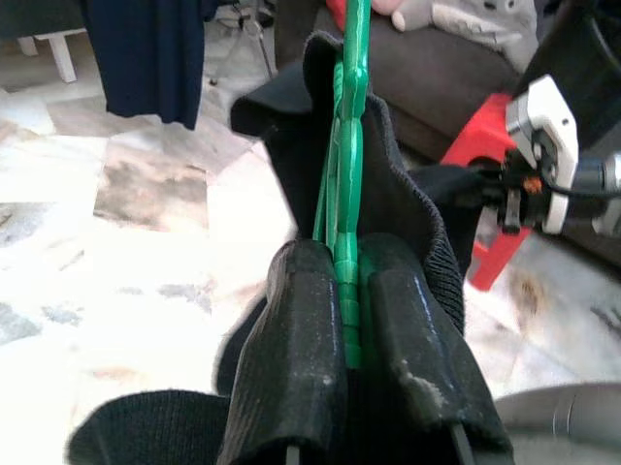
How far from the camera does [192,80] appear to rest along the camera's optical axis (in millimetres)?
1107

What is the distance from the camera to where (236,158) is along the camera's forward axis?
131.3cm

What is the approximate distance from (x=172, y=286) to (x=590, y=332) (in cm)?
123.3

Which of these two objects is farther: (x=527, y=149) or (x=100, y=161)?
(x=100, y=161)

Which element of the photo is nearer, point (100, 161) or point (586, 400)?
point (586, 400)

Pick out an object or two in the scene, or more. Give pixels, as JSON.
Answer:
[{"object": "green hanger", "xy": [346, 194]}]

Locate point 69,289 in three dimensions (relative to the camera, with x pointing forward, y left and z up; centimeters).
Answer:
(90.5, 56.5, -13.5)

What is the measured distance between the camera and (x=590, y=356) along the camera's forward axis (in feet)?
3.700

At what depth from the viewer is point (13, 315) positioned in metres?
0.844

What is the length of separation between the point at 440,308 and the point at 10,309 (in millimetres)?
1052

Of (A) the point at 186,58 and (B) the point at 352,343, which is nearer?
(B) the point at 352,343

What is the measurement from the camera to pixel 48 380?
776 mm

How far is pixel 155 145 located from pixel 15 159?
0.387m

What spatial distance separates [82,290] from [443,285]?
1.003m

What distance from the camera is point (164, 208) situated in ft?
3.644

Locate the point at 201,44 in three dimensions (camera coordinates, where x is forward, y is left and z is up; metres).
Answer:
(1.048, 0.299, 0.506)

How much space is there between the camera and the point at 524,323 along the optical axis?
3.796 feet

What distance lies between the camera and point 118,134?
1283 millimetres
